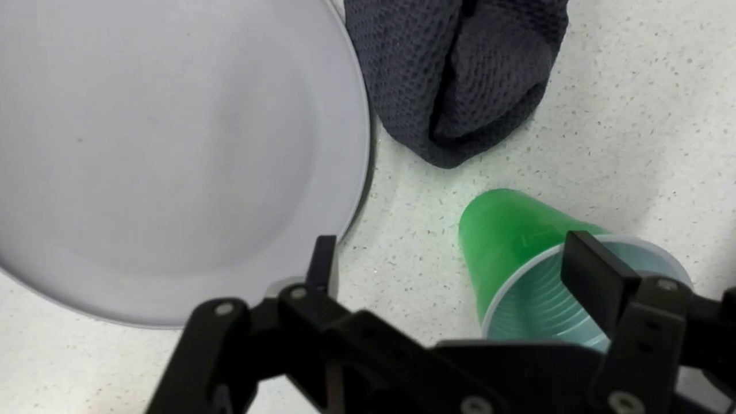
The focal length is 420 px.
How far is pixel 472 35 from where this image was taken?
19.8 cm

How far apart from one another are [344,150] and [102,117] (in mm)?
146

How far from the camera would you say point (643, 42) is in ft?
0.83

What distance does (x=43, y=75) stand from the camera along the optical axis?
0.24m

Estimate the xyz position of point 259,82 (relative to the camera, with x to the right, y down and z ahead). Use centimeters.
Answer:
(-6.7, -7.1, 24.8)

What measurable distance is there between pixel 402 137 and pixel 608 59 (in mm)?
140

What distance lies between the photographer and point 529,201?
250mm

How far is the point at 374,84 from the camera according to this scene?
22.5cm

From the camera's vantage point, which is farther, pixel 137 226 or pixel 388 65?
pixel 137 226

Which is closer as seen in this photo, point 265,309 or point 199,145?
point 265,309

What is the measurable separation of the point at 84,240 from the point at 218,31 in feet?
0.54

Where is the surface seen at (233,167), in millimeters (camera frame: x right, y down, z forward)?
(-88, -22, 265)

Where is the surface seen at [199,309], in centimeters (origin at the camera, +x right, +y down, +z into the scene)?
(-4.3, 2.7, 10.6)

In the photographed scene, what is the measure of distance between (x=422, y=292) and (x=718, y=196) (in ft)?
0.70

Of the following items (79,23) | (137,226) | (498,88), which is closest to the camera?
(498,88)

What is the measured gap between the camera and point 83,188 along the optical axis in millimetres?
265

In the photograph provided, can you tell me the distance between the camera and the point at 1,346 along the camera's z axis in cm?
30.4

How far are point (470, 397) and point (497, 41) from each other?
18.1 cm

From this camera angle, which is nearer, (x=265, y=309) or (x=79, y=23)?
(x=265, y=309)

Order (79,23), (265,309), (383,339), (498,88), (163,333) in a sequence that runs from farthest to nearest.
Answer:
(163,333), (79,23), (498,88), (265,309), (383,339)

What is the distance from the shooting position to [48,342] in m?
0.30

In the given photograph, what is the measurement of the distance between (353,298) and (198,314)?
0.21 meters

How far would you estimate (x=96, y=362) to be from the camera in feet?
1.02
